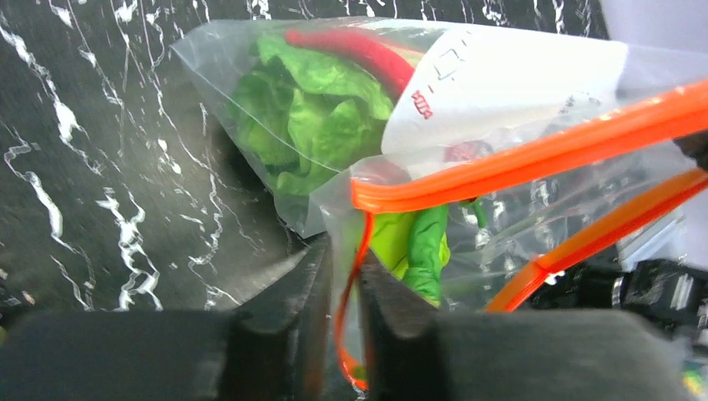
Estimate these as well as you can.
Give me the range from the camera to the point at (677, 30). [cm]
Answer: 52 centimeters.
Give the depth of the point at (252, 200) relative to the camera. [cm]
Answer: 33 centimeters.
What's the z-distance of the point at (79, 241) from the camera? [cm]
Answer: 27 centimeters.
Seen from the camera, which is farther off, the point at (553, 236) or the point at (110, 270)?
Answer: The point at (553, 236).
